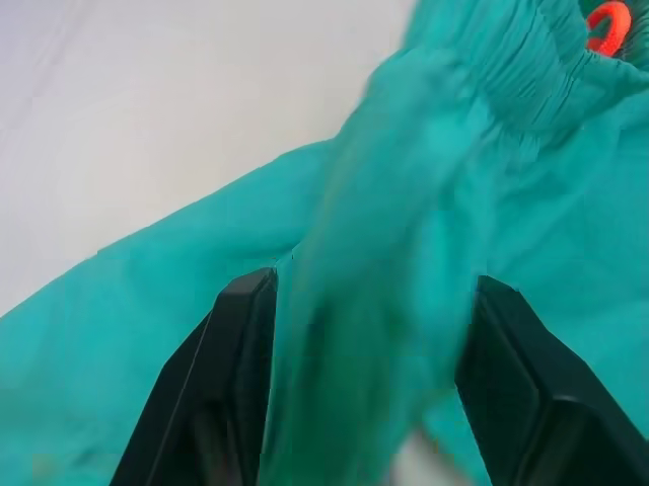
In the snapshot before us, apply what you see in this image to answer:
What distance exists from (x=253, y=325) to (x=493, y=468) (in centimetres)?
5.1

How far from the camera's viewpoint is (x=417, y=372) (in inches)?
3.04

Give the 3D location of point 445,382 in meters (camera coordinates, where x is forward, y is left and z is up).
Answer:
(0.079, -0.024, -0.027)

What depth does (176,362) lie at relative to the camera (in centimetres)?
6.6

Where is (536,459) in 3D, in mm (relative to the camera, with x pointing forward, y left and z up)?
(65, -35, -35)

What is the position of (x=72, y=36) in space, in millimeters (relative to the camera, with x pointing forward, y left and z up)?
(323, 208, 172)

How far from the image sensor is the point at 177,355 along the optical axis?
2.64 inches

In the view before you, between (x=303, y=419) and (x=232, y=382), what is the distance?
0.082 feet

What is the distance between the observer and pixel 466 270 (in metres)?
0.081

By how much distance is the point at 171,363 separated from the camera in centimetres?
6.6

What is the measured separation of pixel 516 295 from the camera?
0.077 m

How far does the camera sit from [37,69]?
30.2cm

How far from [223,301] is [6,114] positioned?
305 mm

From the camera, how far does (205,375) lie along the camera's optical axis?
0.210 feet

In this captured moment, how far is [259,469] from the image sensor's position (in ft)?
0.246
